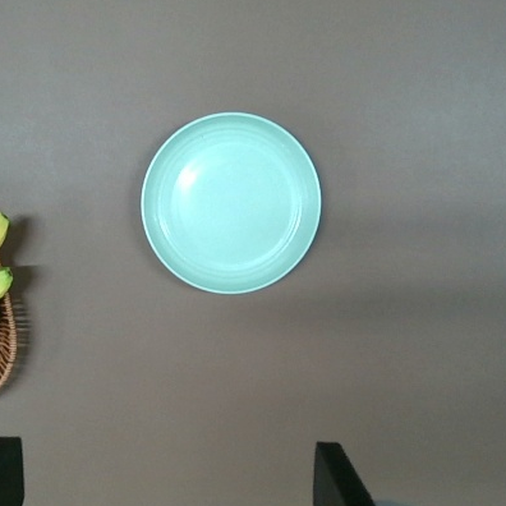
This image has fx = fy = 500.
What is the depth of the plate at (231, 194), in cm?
55.3
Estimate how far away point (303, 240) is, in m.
0.557
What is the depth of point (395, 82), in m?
0.540
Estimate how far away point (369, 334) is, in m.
0.598
